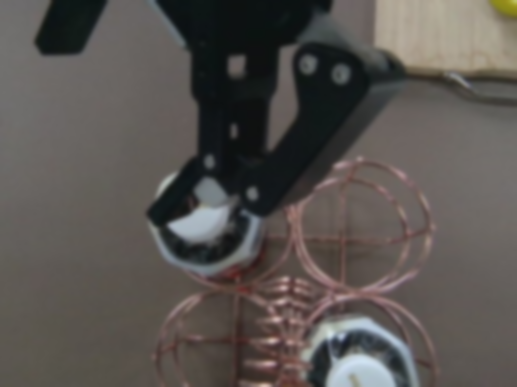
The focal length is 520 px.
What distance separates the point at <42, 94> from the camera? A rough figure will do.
47 cm or so.
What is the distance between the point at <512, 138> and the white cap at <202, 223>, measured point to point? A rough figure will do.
Roughly 32 cm.
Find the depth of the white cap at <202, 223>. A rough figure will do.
It's about 32 cm away.
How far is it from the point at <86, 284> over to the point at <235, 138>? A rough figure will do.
Estimated: 33 cm.
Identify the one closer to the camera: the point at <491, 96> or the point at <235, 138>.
Looks like the point at <235, 138>.
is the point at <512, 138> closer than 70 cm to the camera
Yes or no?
yes
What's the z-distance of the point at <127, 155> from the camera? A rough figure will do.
Close to 47 cm.
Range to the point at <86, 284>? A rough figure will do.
It's roughly 45 cm from the lens.
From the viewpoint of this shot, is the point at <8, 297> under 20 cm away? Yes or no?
no
